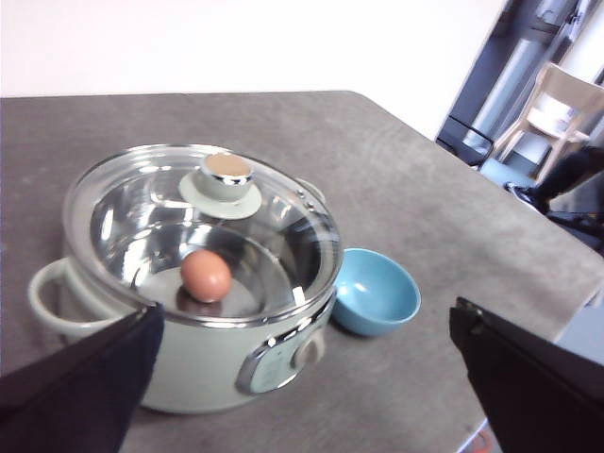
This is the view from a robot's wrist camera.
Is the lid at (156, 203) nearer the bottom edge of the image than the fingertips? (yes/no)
No
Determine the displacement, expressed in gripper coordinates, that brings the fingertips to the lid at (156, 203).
6.0 in to the left, 2.2 in down, 11.6 in forward
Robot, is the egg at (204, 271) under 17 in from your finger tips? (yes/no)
Yes
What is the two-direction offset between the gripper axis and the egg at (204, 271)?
3.9 in to the left, 4.3 in down
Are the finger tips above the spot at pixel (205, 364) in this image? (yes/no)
Yes
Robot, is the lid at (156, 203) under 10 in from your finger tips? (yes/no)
No
